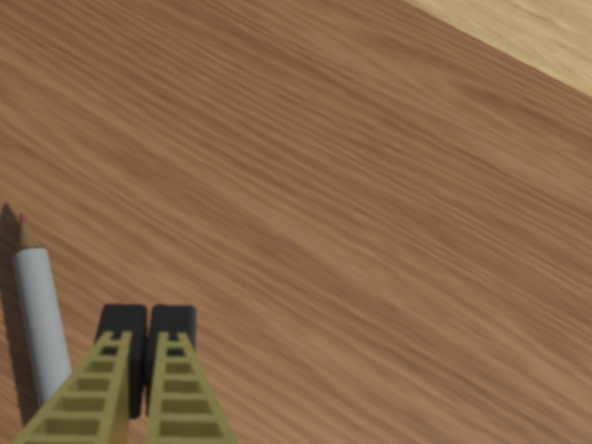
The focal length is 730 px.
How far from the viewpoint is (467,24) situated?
1401 millimetres

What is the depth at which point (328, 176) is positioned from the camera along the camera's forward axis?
29.5 cm

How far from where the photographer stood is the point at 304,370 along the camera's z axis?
263 mm

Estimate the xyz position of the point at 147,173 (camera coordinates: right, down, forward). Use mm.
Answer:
(-58, -19, 278)

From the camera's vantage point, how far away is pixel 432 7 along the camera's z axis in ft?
4.60

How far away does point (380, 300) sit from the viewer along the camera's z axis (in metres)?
0.28

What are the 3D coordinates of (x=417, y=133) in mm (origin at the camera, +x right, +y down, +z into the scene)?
(49, -37, 312)

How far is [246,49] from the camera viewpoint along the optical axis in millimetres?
311

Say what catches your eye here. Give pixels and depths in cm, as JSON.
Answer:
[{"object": "marker", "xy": [40, 313], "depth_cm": 23.6}]

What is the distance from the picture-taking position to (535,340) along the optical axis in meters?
0.29

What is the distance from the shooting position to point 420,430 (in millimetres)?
264
